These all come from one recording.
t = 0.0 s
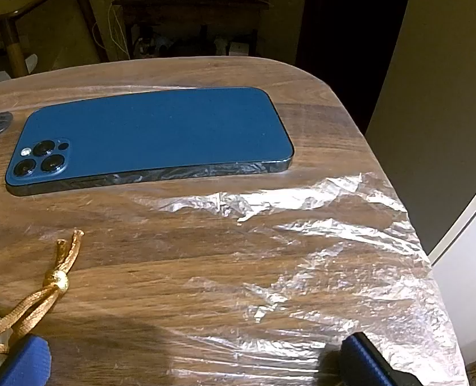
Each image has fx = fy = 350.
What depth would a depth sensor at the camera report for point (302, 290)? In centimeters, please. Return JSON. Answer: {"result_cm": 12.5}
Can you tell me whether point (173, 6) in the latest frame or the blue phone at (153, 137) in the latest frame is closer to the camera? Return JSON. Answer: {"result": "blue phone at (153, 137) in the latest frame"}
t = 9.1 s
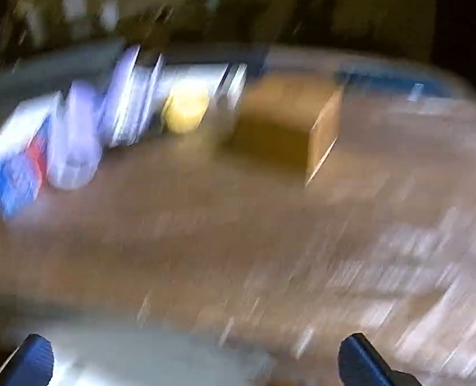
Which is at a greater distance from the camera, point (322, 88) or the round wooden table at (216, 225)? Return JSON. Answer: {"result": "point (322, 88)"}
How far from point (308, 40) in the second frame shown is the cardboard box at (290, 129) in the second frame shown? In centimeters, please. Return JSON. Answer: {"result_cm": 153.0}
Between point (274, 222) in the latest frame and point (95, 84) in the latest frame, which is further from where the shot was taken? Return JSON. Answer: {"result": "point (95, 84) in the latest frame"}
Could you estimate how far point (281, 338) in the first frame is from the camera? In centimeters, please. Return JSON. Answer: {"result_cm": 11.1}
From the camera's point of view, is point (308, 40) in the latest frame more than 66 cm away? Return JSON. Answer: {"result": true}
